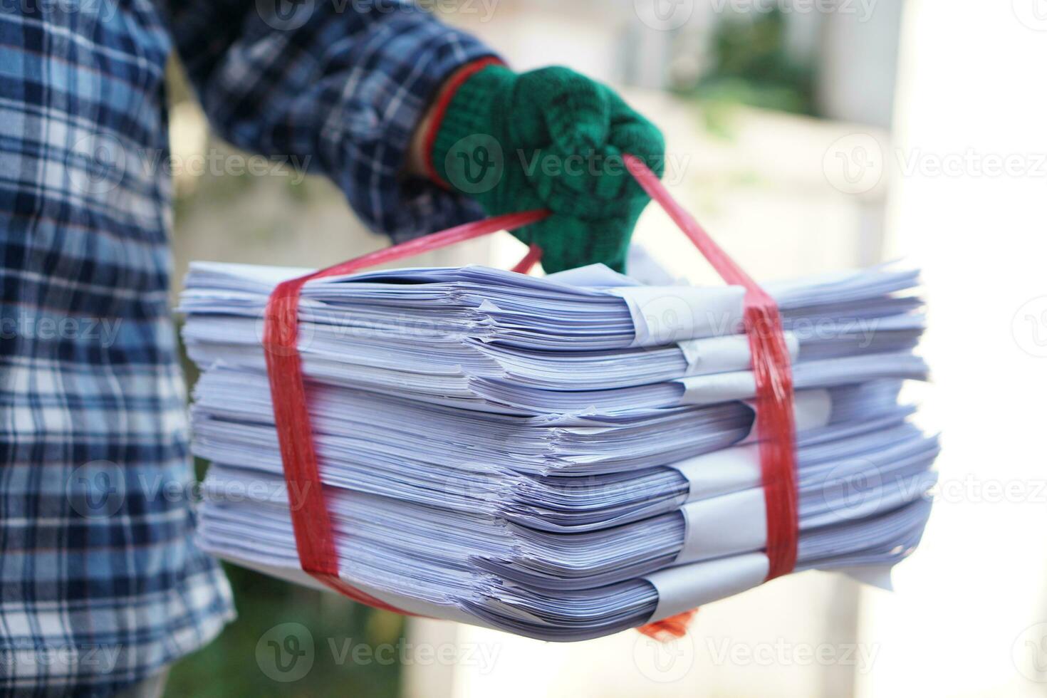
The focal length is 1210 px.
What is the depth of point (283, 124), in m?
0.750
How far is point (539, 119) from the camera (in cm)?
61.2
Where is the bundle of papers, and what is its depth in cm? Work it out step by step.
Pixel: (558, 435)
Edge pixels: (197, 430), (935, 446)
Apparent span = √((935 - 197)² + (446 - 430)²) = 738 px
Real span ≈ 32.3 cm
Distance from the camera = focal length × real span / apparent span = 1210 × 32.3 / 738 = 53.0 cm
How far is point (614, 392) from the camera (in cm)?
50.9
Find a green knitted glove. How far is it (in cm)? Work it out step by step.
Pixel: (550, 159)
Edge pixels: (454, 96), (637, 216)
Apparent span = √((637 - 454)² + (216 - 96)²) = 219 px
Real span ≈ 11.0 cm
Distance from the camera = focal length × real span / apparent span = 1210 × 11.0 / 219 = 60.8 cm
